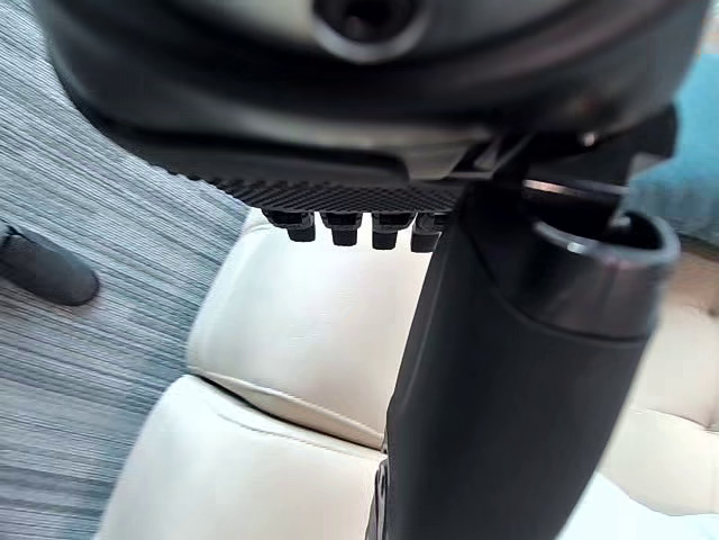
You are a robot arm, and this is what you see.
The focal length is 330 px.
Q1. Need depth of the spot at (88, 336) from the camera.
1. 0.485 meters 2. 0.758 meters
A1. 1

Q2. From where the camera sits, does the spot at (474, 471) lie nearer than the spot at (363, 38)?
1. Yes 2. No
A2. 2

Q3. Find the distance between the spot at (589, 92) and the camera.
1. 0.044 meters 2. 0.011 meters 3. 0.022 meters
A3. 1

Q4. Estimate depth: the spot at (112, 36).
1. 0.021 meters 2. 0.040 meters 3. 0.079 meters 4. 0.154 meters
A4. 2

